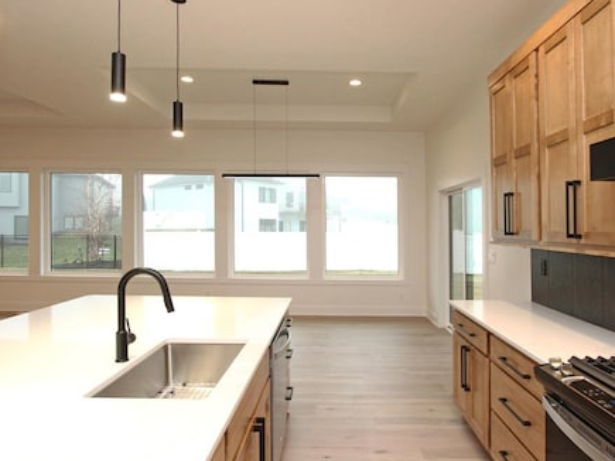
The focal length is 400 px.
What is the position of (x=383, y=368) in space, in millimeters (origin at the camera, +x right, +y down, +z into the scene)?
(778, 1381, 3992)

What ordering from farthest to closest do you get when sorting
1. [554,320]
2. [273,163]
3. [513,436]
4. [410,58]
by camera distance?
1. [273,163]
2. [410,58]
3. [554,320]
4. [513,436]

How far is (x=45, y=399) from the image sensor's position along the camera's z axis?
1262 mm

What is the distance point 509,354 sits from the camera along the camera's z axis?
194 cm

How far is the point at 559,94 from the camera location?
1.96 m

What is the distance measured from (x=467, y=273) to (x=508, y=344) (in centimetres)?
288

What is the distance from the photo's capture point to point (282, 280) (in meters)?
6.40

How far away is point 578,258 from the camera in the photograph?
2298 millimetres

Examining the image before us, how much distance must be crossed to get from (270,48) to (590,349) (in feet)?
10.3

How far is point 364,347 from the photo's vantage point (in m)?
4.70

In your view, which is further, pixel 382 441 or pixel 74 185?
pixel 74 185

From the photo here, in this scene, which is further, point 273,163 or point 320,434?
point 273,163

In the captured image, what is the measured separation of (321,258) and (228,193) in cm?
181

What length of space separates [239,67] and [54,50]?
1.58 m

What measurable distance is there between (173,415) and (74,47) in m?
3.62

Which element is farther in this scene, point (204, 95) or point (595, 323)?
point (204, 95)

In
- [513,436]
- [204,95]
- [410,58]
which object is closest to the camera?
[513,436]

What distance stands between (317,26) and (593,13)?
1.90 m

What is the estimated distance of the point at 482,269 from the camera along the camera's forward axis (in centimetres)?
393

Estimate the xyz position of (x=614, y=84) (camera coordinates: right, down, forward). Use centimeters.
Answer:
(124, -59, 153)

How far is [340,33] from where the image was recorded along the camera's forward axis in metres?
3.14

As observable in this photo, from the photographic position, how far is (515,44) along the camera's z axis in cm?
317

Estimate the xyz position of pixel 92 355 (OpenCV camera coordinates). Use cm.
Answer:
(-85, 50, 168)
